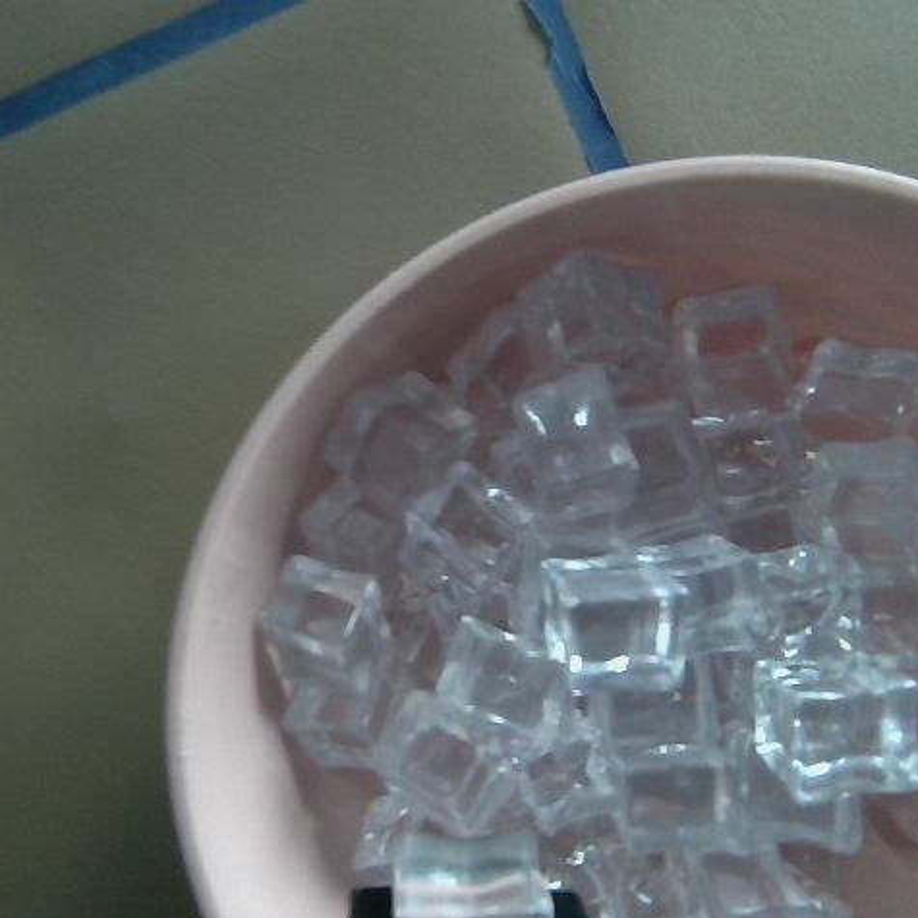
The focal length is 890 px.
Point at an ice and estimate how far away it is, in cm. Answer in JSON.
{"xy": [857, 395], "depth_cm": 20.0}
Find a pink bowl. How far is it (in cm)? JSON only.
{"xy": [878, 259], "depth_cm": 17.2}
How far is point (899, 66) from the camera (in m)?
0.246
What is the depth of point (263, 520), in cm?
17.9
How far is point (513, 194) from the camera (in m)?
0.250
